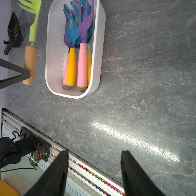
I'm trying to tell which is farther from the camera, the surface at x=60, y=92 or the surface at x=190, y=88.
surface at x=60, y=92

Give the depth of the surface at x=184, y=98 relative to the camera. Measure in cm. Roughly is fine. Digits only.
23

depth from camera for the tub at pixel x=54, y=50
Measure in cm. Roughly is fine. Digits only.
32

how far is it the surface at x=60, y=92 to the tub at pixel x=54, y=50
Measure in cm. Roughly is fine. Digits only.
12

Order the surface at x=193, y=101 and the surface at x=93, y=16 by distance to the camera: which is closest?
surface at x=193, y=101

